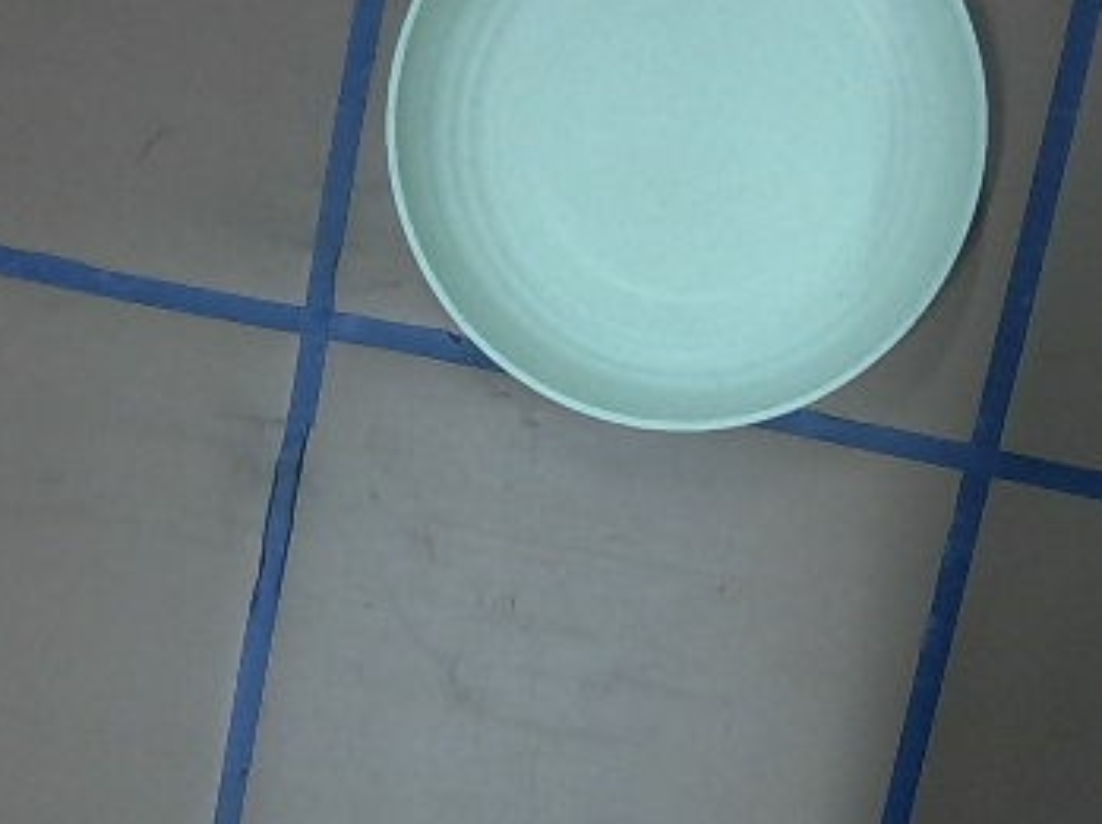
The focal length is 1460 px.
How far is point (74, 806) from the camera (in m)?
0.554
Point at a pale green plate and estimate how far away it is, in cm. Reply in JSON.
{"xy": [686, 86], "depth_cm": 50.3}
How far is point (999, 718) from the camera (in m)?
0.523
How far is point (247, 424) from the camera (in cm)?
53.3
